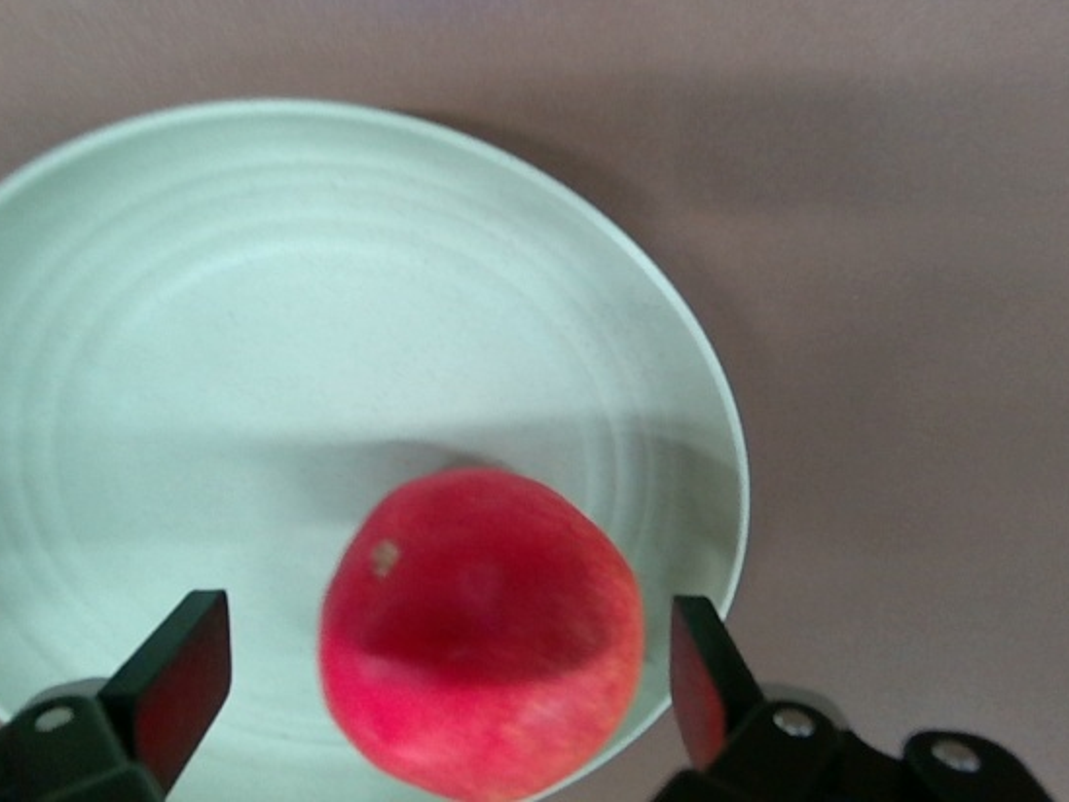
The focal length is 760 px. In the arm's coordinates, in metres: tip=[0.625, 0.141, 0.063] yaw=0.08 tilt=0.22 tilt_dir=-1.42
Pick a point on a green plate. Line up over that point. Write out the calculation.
Green plate: pixel (170, 374)
Going straight down, the gripper lands at: (457, 612)
Gap right in the image ≈ -0.080 m
Gap up in the image ≈ 0.034 m
Image right, in the arm's axes = (cos(yaw), sin(yaw)) = (cos(0.08), sin(0.08)) = (0.997, 0.080)
Image up, in the arm's axes = (-sin(yaw), cos(yaw)) = (-0.080, 0.997)
Move = gap right × image right + gap up × image up = -0.080 × (0.997, 0.080) + 0.034 × (-0.080, 0.997) = (-0.082, 0.027) m
Goal = tip + move = (0.625, 0.141) + (-0.082, 0.027) = (0.543, 0.168) m
Distance to move = √((-0.082)² + 0.027²) = 0.086 m
Lined up to begin with (within 0.02 m)? 0.086 ≥ 0.02, so no
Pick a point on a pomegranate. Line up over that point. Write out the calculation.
Pomegranate: pixel (481, 629)
Going straight down, the gripper lands at: (457, 612)
Gap right in the image ≈ 0.006 m
Gap up in the image ≈ 0.007 m, after correcting for the viewing angle (in raw pixels, the point is below the landing spot)
Image right, in the arm's axes = (cos(yaw), sin(yaw)) = (cos(0.08), sin(0.08)) = (0.997, 0.080)
Image up, in the arm's axes = (-sin(yaw), cos(yaw)) = (-0.080, 0.997)
Move = gap right × image right + gap up × image up = 0.006 × (0.997, 0.080) + 0.007 × (-0.080, 0.997) = (0.005, 0.007) m
Goal = tip + move = (0.625, 0.141) + (0.005, 0.007) = (0.630, 0.148) m
Distance to move = √(0.005² + 0.007²) = 0.009 m
Lined up to begin with (within 0.02 m)? 0.009 < 0.02, so yes
